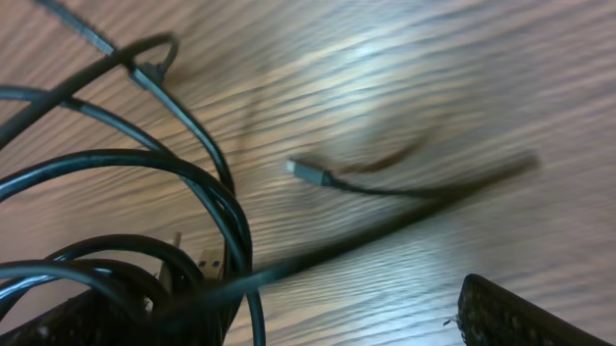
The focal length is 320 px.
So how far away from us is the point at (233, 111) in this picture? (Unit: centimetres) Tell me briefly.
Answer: Measured from the camera, the point at (233, 111) is 21.4 centimetres away.
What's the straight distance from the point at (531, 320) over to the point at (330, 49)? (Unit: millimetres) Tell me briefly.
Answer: As the crow flies, the point at (531, 320) to the point at (330, 49) is 165 millimetres.
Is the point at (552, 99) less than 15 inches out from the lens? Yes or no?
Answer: Yes
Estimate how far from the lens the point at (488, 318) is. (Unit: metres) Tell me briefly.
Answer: The camera sees the point at (488, 318) at a depth of 0.080 metres.
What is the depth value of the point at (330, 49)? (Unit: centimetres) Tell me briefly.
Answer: Relative to the camera, the point at (330, 49) sits at a depth of 19.0 centimetres.
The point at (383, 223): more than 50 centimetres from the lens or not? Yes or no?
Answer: No
